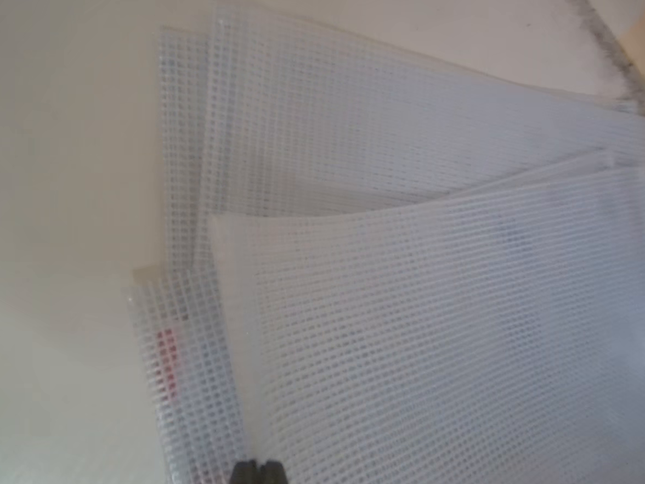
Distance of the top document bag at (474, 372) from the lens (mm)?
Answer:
166
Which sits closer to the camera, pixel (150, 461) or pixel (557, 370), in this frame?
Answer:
pixel (150, 461)
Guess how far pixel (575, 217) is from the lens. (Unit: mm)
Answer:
208
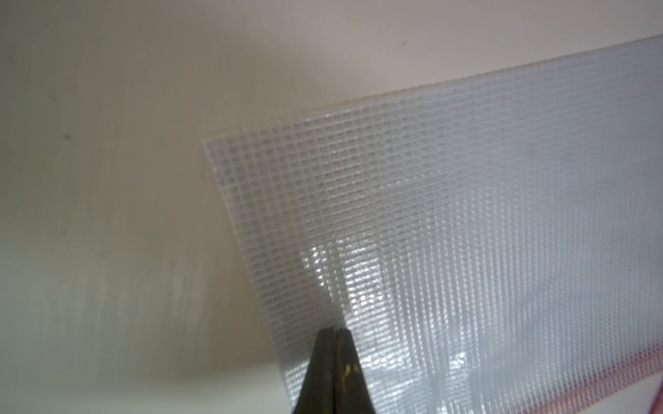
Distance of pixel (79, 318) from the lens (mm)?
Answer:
76
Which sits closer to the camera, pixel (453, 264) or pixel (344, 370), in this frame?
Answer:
pixel (344, 370)
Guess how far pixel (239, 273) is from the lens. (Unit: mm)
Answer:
83
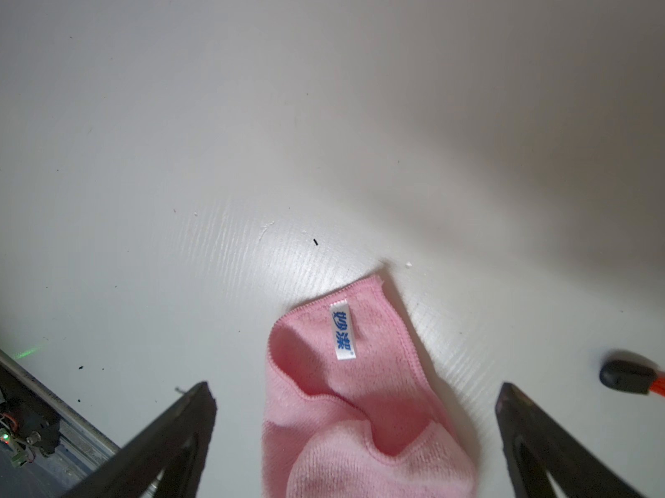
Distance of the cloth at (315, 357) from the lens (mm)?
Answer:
175
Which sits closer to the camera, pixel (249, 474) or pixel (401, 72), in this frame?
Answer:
pixel (401, 72)
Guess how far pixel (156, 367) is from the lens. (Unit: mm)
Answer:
236
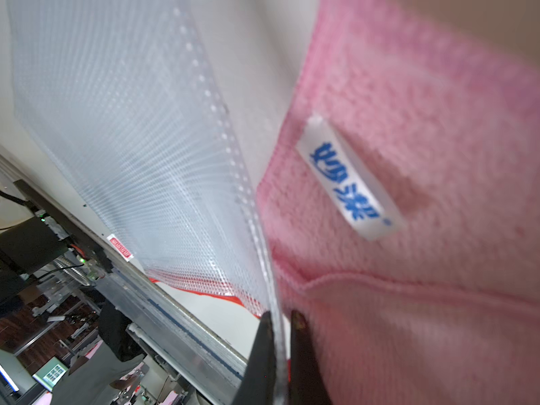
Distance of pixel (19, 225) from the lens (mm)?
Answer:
317
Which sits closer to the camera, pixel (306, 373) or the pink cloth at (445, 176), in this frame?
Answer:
pink cloth at (445, 176)
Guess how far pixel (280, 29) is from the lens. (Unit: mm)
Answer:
44
